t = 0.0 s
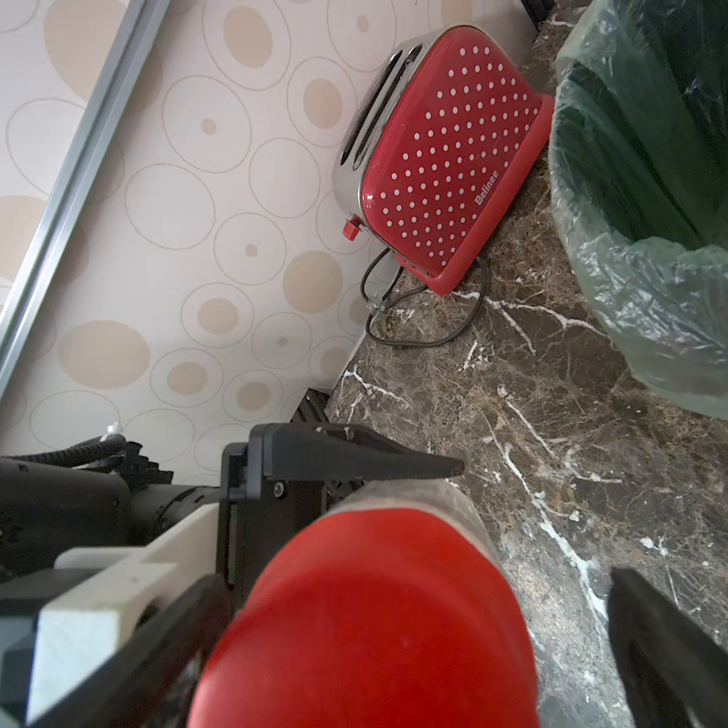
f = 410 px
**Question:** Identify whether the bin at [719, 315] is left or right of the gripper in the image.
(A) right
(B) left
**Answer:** (A)

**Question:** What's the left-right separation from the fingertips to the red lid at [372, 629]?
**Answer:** Left by 0.008 m.

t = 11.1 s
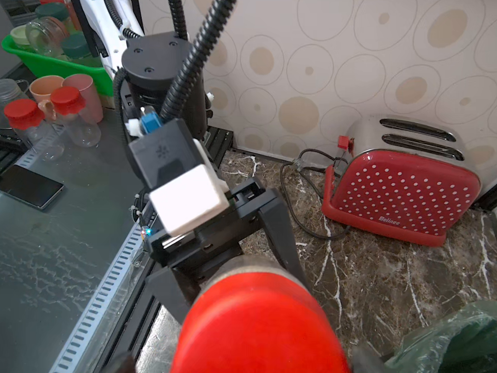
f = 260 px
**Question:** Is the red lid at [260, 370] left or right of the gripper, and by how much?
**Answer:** Right by 0.005 m.

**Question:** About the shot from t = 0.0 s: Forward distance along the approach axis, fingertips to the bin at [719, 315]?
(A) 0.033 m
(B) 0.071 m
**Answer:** (B)

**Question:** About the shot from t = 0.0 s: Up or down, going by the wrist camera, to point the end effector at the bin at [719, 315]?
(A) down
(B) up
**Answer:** (B)

